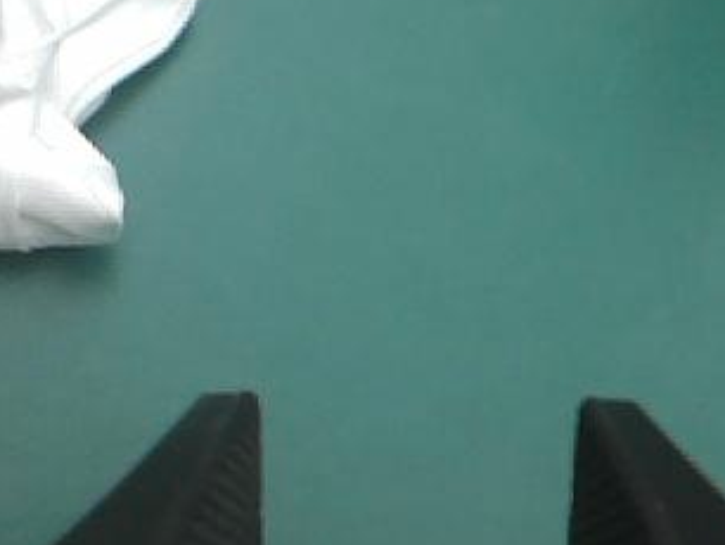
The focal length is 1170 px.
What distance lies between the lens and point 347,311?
1.284 feet

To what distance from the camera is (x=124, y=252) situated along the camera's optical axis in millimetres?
380

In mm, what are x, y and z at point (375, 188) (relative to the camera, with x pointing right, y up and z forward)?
(5, 29, 405)

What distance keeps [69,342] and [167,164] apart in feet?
0.217

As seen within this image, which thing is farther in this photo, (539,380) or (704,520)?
(539,380)

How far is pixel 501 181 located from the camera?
41.7 centimetres

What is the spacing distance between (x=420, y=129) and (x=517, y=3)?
0.068 meters

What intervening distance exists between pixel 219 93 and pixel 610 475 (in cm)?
31.6

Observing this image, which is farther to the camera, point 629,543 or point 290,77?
point 290,77

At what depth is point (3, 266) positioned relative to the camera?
370 mm

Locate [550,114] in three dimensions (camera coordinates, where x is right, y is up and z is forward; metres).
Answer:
(0.070, 0.058, 0.429)

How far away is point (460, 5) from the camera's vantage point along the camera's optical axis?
432 millimetres

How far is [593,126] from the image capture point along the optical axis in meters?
0.432

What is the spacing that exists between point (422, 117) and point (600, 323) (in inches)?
3.79

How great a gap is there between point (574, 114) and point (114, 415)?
7.72 inches

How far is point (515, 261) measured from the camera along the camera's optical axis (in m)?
0.410

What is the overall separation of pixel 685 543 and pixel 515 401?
30.8 centimetres

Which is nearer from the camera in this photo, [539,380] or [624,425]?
[624,425]

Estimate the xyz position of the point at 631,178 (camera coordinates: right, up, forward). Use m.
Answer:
(0.100, 0.035, 0.430)

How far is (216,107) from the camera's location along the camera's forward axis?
400 millimetres

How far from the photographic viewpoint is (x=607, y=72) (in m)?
0.440
